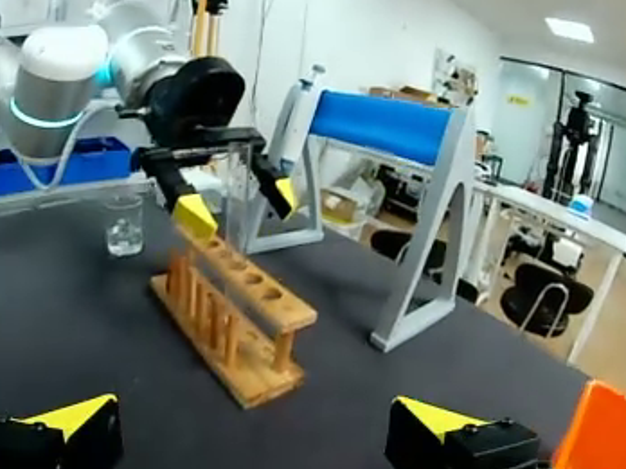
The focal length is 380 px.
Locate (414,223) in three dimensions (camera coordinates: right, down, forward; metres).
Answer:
(0.961, -0.113, 3.501)

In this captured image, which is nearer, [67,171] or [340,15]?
[67,171]

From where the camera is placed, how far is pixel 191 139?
0.353 m

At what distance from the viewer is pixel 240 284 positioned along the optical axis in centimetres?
34.1

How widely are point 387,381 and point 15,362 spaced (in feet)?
1.273

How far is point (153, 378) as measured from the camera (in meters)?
0.315

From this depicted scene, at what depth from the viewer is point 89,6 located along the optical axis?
1.397 meters

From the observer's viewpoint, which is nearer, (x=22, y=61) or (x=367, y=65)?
(x=22, y=61)

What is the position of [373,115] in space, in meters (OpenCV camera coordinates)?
(0.078, -0.149, 0.457)

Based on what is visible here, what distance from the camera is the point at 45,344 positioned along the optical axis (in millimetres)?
320

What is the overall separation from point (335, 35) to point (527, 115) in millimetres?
3766

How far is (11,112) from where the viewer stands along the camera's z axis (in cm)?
33.6

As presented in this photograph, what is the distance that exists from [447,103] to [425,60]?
696 millimetres

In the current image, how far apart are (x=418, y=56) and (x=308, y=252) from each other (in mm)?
4022

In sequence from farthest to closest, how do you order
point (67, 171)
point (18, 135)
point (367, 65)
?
point (367, 65) → point (67, 171) → point (18, 135)

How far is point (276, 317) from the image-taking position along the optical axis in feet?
0.991

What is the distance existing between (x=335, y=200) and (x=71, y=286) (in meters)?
2.146

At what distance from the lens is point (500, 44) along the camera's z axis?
5.116 m

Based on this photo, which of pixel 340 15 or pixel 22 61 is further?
pixel 340 15

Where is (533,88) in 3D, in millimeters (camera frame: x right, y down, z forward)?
(3517, -2321, 4926)

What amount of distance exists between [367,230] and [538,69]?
4.453 meters

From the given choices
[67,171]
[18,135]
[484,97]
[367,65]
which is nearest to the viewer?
[18,135]

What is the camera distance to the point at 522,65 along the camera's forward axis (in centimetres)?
499.6
